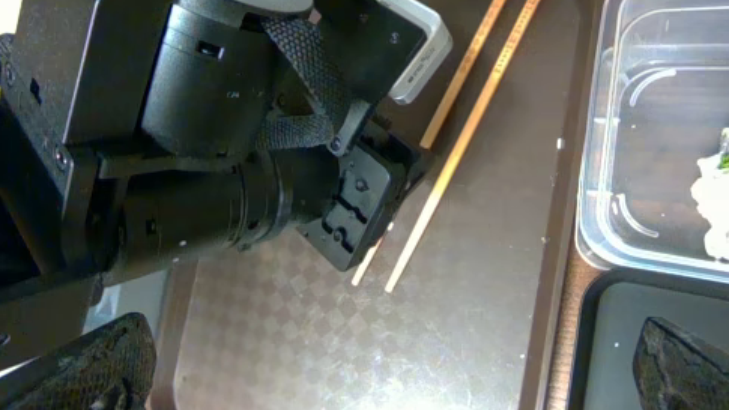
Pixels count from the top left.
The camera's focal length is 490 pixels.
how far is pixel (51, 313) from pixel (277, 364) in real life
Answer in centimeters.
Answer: 25.2 centimeters
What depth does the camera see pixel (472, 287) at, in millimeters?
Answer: 317 millimeters
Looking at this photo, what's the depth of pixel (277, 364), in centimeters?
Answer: 37.2 centimeters
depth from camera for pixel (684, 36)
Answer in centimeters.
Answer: 26.4 centimeters
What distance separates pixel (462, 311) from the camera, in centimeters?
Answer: 31.8 centimeters
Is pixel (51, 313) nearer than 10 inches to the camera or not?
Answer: Yes
